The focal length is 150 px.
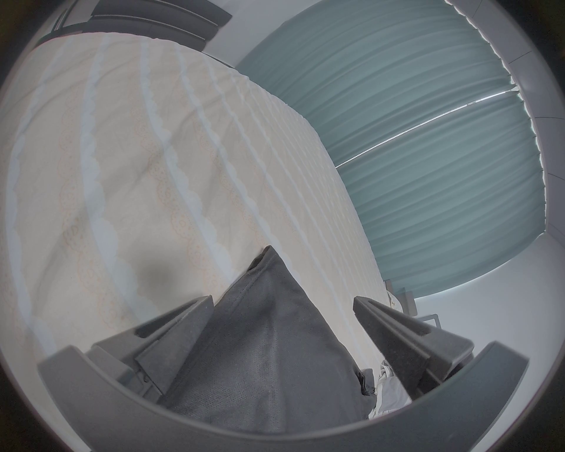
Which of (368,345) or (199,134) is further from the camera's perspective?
(368,345)

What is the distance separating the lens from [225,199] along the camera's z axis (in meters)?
0.17

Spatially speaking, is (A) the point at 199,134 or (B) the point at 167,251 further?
(A) the point at 199,134

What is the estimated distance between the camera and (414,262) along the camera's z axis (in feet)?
3.81

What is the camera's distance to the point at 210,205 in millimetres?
146

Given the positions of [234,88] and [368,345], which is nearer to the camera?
[234,88]

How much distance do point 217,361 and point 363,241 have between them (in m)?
0.88

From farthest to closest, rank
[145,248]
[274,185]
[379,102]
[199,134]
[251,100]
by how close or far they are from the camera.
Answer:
[379,102]
[251,100]
[274,185]
[199,134]
[145,248]

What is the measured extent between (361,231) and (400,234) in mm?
663

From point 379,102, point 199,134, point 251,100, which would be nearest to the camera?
point 199,134

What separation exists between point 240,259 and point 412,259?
166.0 centimetres

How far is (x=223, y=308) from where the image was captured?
0.379 feet

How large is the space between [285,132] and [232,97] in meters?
0.20

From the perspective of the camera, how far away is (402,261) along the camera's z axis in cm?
122.4

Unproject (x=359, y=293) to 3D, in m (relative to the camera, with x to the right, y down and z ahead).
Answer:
(0.246, 0.214, 0.431)

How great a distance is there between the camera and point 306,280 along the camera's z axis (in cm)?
23.2

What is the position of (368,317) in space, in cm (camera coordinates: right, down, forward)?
(5.1, 5.4, 7.4)

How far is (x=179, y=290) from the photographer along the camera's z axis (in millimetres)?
97

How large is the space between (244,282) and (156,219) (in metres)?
0.10

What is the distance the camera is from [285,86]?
1162 mm

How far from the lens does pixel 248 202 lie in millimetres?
193

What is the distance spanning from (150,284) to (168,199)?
7.1 centimetres

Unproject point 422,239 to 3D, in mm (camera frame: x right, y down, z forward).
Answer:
(1247, 116, 1058)
